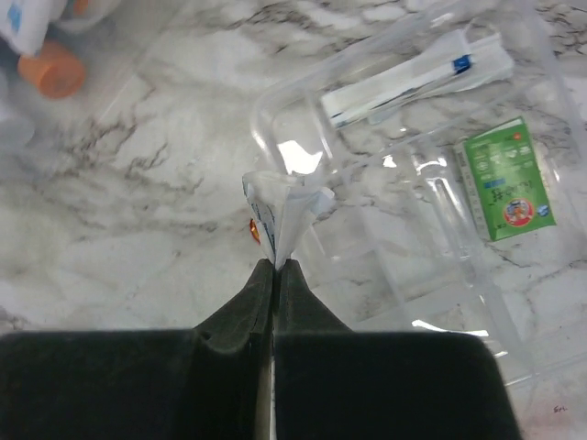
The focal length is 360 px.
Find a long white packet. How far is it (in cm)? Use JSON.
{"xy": [413, 78], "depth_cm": 19.4}
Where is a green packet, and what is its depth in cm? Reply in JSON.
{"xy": [507, 179], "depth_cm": 18.8}
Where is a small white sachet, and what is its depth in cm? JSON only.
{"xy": [282, 203], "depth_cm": 13.6}
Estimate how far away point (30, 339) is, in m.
0.034
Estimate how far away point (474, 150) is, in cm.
19.1
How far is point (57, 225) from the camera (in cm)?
24.0
